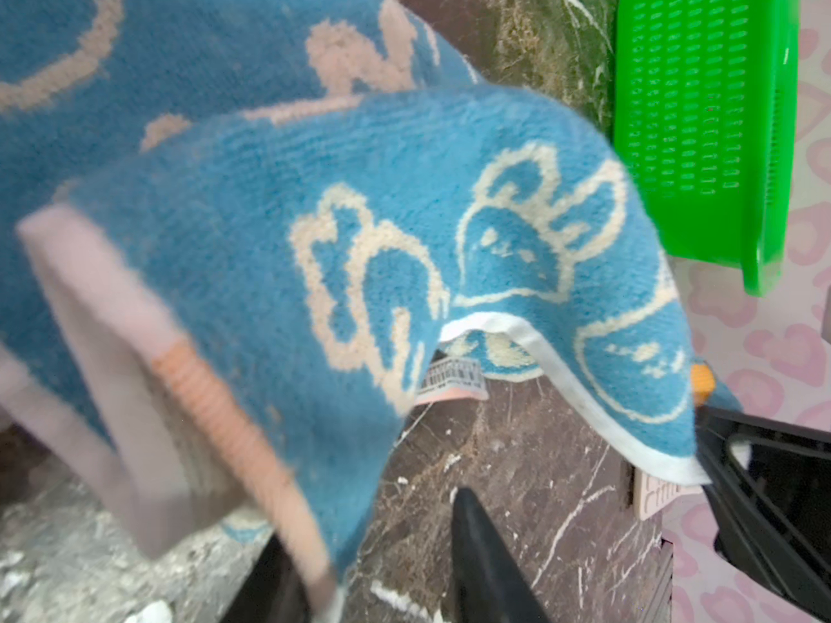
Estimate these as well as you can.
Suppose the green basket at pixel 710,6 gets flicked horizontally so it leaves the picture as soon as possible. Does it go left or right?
right

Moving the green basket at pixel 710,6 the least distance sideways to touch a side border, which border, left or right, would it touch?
right

